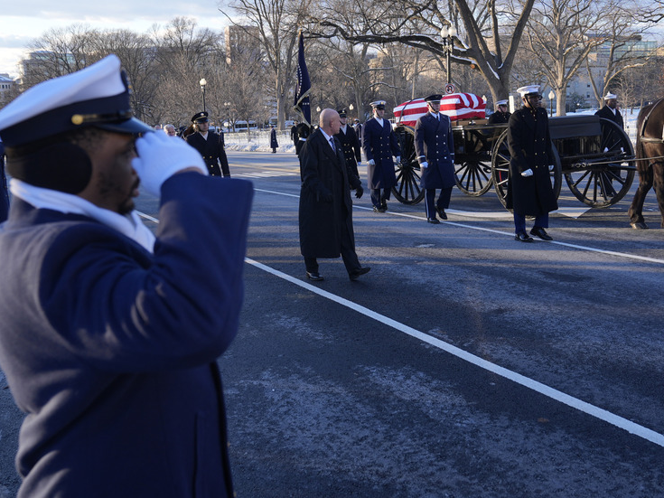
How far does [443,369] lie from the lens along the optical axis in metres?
4.66

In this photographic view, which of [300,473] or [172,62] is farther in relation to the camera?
[172,62]

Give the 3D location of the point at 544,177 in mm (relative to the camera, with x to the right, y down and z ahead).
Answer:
(2665, -897, 8870)

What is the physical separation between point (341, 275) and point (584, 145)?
567 cm

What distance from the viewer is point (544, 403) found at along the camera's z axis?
13.3 feet

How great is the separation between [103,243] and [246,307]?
522 centimetres

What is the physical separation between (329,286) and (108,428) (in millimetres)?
5803

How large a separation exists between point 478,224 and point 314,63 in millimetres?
52434

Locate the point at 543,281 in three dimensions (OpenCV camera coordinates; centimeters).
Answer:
(205, 32, 686)

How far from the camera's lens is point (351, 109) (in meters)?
77.7

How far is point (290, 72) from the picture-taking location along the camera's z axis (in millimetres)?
60015

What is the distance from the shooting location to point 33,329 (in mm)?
1236

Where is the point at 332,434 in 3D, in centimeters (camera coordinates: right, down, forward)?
(0, 101, 380)

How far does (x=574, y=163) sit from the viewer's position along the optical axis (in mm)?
11187

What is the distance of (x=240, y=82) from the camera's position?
204ft

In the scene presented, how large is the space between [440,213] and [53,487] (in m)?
10.1

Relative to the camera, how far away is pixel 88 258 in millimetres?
1223

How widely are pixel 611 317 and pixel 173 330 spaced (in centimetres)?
506

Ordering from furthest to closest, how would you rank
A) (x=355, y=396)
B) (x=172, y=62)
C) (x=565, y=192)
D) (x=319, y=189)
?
(x=172, y=62) > (x=565, y=192) > (x=319, y=189) > (x=355, y=396)

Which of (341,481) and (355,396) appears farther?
(355,396)

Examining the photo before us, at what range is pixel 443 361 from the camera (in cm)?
481

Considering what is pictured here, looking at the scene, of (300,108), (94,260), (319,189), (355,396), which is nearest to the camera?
(94,260)
